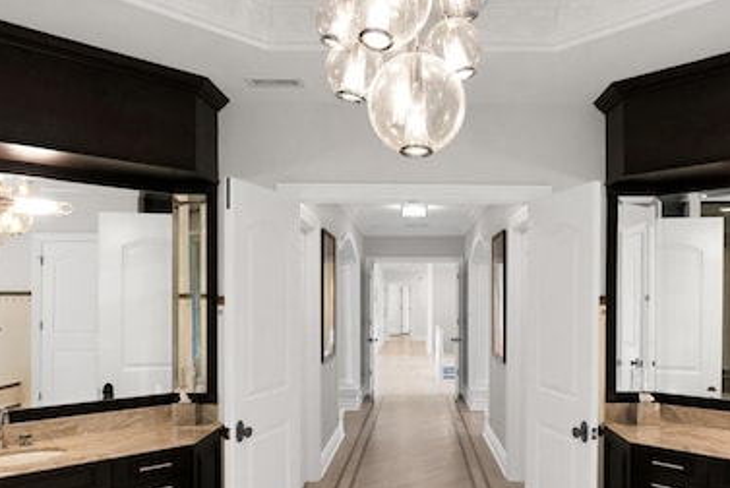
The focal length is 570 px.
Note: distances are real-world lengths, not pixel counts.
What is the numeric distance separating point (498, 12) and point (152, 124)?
192 centimetres

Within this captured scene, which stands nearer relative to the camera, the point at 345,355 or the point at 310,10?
the point at 310,10

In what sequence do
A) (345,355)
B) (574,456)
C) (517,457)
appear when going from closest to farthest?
(574,456) < (517,457) < (345,355)

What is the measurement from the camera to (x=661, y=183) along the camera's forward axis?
3.28m

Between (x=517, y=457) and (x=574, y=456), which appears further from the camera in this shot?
(x=517, y=457)

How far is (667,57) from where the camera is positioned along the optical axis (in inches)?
114

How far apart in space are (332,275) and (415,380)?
5443 mm

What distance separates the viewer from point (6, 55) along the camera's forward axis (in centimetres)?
295

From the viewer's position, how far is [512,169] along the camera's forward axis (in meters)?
3.52

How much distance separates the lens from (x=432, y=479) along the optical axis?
193 inches

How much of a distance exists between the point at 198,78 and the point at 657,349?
3.08m

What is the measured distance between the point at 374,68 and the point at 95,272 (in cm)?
234

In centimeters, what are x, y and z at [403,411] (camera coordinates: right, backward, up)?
(58, -801, -244)

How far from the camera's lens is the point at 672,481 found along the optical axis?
2.65m

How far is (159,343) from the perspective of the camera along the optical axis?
3.51m

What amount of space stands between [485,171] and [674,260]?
1271mm

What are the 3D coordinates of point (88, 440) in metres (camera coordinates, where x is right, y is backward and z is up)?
(-1.49, -3.19, -1.09)

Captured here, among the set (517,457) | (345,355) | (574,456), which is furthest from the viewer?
(345,355)

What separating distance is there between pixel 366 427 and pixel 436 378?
436 centimetres

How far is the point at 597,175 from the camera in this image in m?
3.46

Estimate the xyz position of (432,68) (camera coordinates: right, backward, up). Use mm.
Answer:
(179, -1473, 434)

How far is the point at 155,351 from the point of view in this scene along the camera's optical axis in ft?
11.5

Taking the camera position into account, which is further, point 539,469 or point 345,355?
point 345,355
